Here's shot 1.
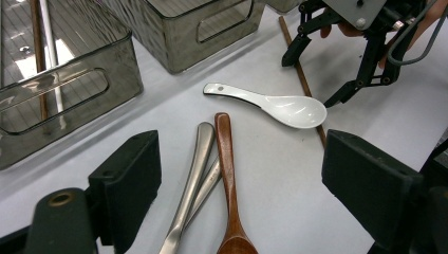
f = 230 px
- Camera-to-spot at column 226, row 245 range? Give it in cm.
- Around 18.2 cm.
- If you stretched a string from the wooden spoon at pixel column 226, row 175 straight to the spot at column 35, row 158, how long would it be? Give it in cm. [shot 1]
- Around 17.4 cm.
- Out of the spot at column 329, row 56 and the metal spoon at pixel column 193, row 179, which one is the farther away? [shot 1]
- Farther: the spot at column 329, row 56
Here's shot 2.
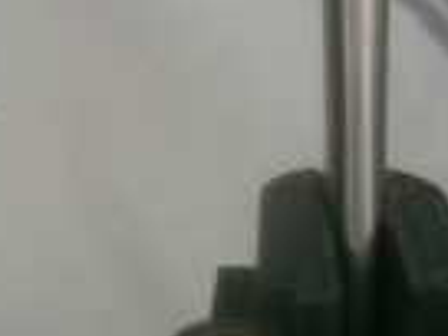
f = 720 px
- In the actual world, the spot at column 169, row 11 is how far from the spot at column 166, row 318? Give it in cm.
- Just about 9.6 cm.
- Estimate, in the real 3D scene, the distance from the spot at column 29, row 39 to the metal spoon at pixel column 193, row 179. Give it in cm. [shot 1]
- Best guess: 25.8 cm.
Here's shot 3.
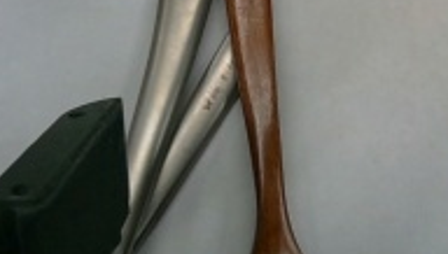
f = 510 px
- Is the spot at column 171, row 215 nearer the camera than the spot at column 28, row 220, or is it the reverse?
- The spot at column 28, row 220 is nearer the lens.
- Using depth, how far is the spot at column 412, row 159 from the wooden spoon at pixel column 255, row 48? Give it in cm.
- Looks like 6.5 cm.
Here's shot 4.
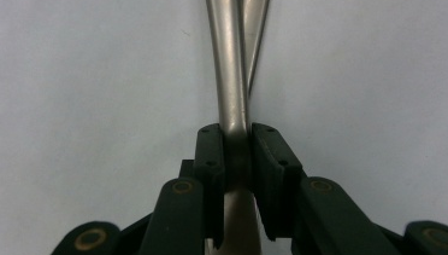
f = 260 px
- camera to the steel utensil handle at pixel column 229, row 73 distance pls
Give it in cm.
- It's about 8.7 cm away.
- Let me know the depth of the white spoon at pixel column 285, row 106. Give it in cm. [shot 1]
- Somewhere near 25.3 cm.
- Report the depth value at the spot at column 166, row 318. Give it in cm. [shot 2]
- The camera is 18.7 cm from the spot at column 166, row 318.
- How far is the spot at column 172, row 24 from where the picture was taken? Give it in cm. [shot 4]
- I'd estimate 10.4 cm.
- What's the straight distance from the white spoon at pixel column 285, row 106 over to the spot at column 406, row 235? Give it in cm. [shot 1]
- 19.6 cm
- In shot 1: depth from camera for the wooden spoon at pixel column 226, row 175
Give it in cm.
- About 21.0 cm.
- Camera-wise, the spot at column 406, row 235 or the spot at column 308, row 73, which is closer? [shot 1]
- The spot at column 406, row 235 sits closer.
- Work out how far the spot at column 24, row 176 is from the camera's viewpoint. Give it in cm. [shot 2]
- The spot at column 24, row 176 sits about 20.5 cm away.
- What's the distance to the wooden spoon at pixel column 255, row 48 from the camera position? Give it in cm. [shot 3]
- It's roughly 15.8 cm from the lens.
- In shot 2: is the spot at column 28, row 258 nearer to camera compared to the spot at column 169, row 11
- Yes.
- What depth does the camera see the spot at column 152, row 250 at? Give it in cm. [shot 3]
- It's 15.7 cm away.
